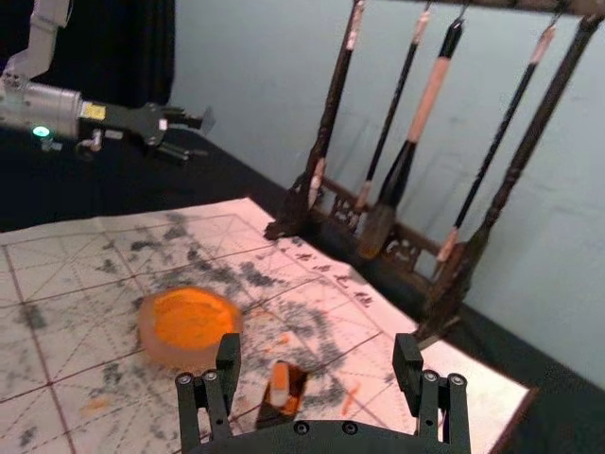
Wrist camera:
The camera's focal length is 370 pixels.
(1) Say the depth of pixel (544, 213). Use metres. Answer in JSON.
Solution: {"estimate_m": 0.427}
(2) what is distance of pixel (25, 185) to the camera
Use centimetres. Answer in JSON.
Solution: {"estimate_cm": 51.5}
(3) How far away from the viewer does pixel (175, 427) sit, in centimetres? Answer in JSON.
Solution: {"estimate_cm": 26.4}
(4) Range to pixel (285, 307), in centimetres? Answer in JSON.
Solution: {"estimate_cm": 40.5}
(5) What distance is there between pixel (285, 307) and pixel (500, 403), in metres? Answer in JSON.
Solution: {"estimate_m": 0.226}
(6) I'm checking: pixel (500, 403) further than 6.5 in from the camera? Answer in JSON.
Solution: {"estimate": true}
